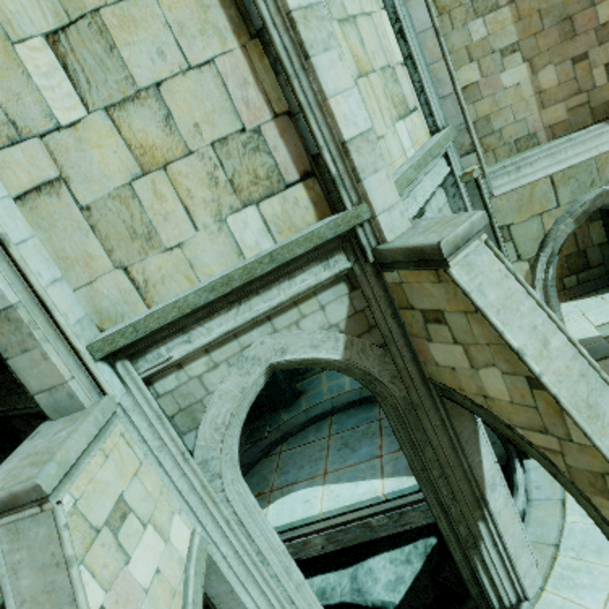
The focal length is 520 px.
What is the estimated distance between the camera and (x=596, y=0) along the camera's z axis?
27.4ft

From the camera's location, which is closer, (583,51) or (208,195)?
(208,195)

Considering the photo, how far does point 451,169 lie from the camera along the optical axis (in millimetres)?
9013

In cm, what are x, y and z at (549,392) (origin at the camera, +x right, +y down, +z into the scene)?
(262, 94, 536)

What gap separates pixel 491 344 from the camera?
18.8 feet

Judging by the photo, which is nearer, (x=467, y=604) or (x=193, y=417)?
(x=193, y=417)

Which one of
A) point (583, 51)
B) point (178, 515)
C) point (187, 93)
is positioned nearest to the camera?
point (187, 93)

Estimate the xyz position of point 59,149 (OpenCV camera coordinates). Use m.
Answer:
(-2.52, -1.61, 5.53)

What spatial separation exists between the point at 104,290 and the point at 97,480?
2.01 metres

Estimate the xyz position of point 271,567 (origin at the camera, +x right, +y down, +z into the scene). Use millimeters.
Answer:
(-429, 3597, 7204)

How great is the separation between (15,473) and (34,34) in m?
4.20

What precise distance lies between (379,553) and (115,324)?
9.70m

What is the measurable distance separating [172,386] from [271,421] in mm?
11618

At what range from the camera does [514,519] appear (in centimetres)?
804

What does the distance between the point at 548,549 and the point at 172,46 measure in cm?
973

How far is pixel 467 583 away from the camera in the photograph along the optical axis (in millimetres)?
8465

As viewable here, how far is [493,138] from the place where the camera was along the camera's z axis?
30.9ft

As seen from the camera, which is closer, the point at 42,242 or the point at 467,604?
the point at 42,242

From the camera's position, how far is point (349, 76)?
5.85 metres

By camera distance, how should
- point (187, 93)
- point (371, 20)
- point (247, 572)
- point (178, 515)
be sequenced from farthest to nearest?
point (371, 20)
point (247, 572)
point (178, 515)
point (187, 93)

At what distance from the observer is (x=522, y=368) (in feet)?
18.3

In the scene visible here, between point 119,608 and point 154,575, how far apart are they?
0.58 meters

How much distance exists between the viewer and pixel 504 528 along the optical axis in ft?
25.9
